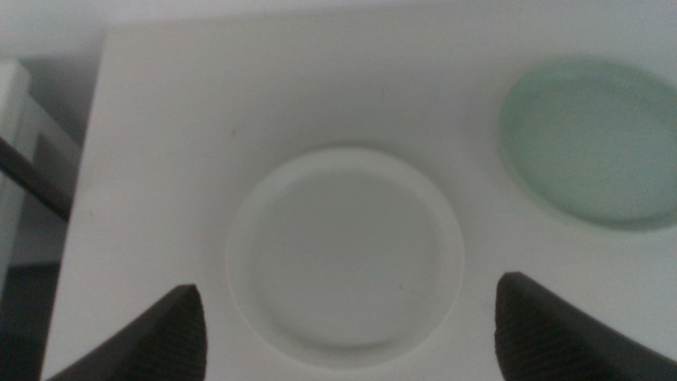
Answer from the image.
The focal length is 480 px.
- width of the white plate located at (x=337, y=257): 18.0 cm
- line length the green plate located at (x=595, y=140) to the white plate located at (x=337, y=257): 25.1 cm
